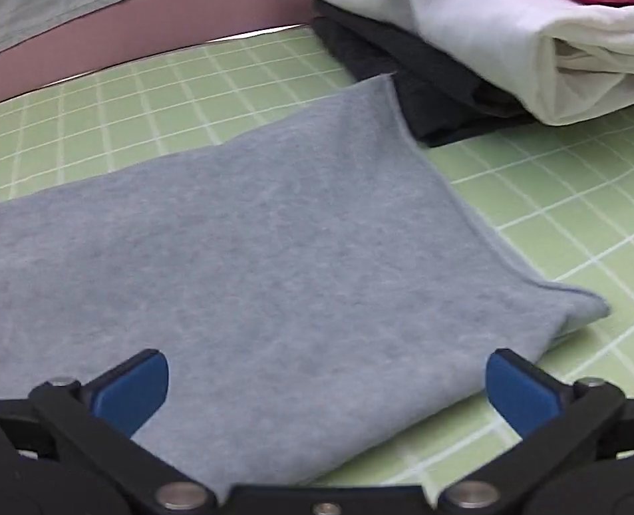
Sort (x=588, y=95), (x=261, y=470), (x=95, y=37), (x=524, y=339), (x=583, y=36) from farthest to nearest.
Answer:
(x=95, y=37) → (x=588, y=95) → (x=583, y=36) → (x=524, y=339) → (x=261, y=470)

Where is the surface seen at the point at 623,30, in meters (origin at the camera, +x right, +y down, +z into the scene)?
(0.181, -0.132, 0.228)

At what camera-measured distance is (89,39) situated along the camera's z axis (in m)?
0.437

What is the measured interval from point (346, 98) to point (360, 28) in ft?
0.365

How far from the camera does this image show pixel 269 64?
43.8 centimetres

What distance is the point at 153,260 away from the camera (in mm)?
243

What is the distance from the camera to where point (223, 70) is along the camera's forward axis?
16.89 inches

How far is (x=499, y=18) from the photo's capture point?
0.746ft

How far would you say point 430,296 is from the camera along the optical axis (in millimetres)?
221

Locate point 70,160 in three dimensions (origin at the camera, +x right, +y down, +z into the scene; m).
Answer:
(-0.183, -0.069, 0.330)

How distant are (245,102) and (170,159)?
0.107m

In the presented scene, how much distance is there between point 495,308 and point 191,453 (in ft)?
0.460

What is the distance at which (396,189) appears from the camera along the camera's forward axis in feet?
0.928

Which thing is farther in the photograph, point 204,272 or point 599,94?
point 599,94

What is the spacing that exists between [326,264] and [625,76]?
0.897 feet

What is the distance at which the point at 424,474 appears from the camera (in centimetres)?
17.1

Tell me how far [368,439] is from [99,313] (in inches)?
5.44

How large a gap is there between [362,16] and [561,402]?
1.268 feet

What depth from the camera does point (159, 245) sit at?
250 mm

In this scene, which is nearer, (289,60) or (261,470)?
(261,470)

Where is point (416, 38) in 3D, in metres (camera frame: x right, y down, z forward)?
(0.074, -0.162, 0.339)

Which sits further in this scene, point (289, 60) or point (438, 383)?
point (289, 60)

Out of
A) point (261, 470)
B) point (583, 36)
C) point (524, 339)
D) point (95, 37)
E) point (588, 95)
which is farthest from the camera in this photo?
point (95, 37)
